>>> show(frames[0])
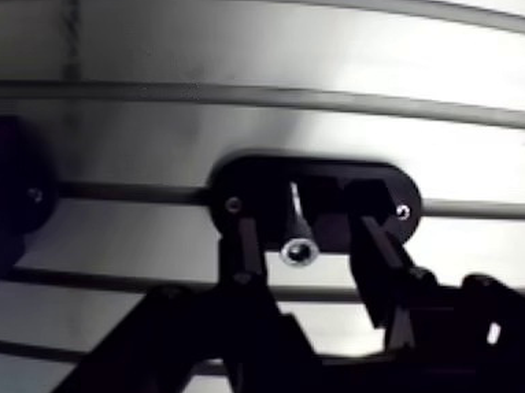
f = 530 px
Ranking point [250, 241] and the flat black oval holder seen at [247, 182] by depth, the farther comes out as the flat black oval holder seen at [247, 182].
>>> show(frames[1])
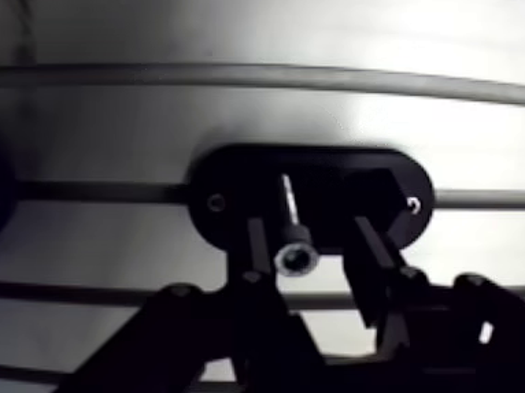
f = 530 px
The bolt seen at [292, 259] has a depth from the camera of 17.7 cm.
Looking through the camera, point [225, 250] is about 21.3 cm away.
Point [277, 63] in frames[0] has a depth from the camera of 23.9 cm.
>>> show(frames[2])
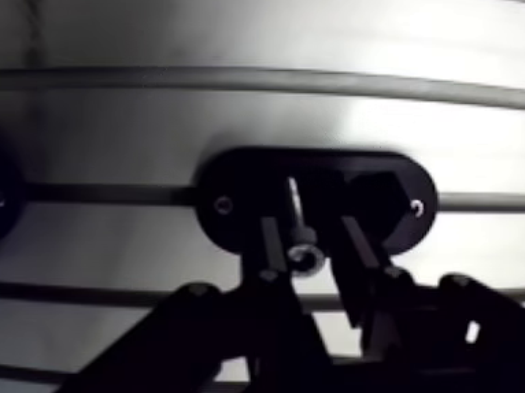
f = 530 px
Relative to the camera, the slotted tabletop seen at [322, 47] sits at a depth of 20.7 cm.
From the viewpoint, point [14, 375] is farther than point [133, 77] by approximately 3.3 cm.
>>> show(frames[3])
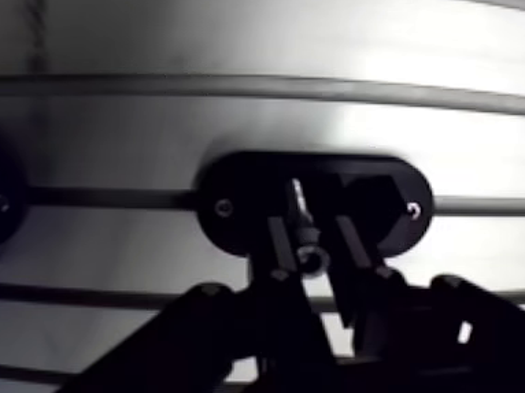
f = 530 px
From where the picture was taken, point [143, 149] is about 21.9 cm away.
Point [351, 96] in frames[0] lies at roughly 25.2 cm from the camera.
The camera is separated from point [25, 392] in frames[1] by 24.3 cm.
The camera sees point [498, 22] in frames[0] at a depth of 24.5 cm.
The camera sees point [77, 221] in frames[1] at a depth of 21.8 cm.
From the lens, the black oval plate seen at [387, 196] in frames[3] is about 20.8 cm away.
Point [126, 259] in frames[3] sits 23.2 cm from the camera.
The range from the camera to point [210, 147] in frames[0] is 24.8 cm.
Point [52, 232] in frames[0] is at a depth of 25.6 cm.
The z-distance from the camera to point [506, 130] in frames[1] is 22.2 cm.
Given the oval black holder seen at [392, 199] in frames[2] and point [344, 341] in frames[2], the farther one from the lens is point [344, 341] in frames[2].
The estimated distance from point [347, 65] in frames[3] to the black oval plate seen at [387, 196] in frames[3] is 5.7 cm.
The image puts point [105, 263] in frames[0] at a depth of 26.2 cm.
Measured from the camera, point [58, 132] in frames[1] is 20.6 cm away.
